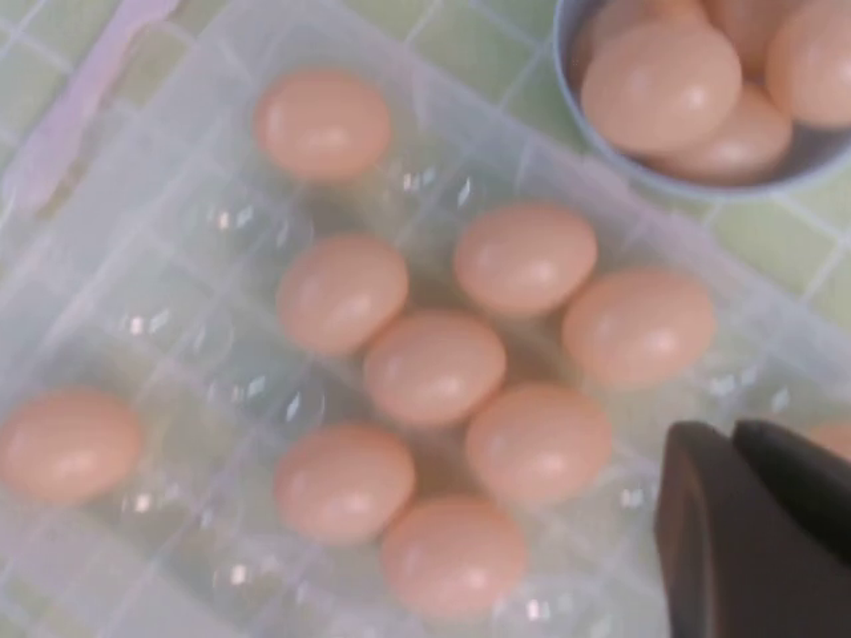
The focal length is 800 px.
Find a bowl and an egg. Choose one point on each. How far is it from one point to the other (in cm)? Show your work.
Bowl: pixel (819, 152), depth ≈ 27.9 cm
Egg: pixel (454, 554), depth ≈ 28.0 cm
Offset in the image plane ≈ 18.8 cm
Depth offset = 28.0 − 27.9 = 0.1 cm
Total distance = √(offset in the image plane² + depth offset²) = √(18.8² + 0.1²) = 18.8 cm
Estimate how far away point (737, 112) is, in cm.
27.9
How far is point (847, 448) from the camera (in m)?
0.275
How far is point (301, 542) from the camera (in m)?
0.324
